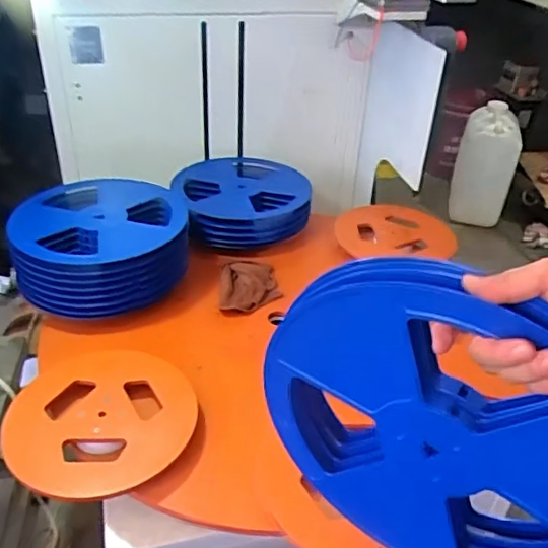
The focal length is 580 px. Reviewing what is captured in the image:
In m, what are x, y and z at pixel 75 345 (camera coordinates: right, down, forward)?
(-0.342, 0.123, 1.000)

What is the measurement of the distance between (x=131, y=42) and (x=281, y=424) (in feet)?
3.683

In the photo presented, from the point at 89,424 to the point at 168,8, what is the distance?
3.223 ft

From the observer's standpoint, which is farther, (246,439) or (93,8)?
(93,8)

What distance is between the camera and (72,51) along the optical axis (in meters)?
1.348

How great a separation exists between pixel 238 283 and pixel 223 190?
293 mm

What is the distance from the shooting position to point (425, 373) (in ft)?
1.522

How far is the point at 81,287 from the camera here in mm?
1037

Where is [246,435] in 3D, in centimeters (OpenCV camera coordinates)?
(-4.1, 24.1, 86.3)

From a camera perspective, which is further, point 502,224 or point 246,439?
point 502,224

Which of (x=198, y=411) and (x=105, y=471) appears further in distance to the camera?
(x=198, y=411)

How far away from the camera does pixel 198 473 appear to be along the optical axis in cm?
80.7

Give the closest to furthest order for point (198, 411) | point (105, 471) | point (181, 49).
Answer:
1. point (105, 471)
2. point (198, 411)
3. point (181, 49)

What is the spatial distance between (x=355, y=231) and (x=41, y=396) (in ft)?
2.552

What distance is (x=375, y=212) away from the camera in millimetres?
1421

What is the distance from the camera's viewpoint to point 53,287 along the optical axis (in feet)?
3.376

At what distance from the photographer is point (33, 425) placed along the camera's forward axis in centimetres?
82.4

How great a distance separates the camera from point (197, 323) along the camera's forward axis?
106.8cm

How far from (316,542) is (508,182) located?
2.136 metres

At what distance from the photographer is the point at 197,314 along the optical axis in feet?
3.554

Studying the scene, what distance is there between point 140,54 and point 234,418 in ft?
3.099

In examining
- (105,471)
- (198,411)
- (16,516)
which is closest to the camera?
(105,471)

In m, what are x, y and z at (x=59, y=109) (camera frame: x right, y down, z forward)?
(-0.514, -0.395, 1.390)
